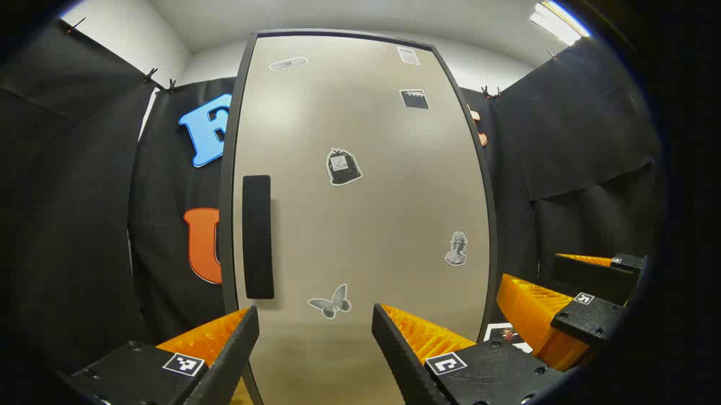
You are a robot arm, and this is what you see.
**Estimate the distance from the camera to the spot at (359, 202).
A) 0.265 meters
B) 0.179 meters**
A

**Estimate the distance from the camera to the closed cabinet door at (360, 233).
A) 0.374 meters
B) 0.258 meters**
B

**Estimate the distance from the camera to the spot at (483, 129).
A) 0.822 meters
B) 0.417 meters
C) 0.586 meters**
A

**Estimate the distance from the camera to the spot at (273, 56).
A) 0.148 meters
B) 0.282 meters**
B

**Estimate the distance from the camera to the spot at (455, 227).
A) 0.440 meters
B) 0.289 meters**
B

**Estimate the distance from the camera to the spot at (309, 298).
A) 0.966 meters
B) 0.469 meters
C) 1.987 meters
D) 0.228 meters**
D

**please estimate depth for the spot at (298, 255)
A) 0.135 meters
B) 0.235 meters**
B

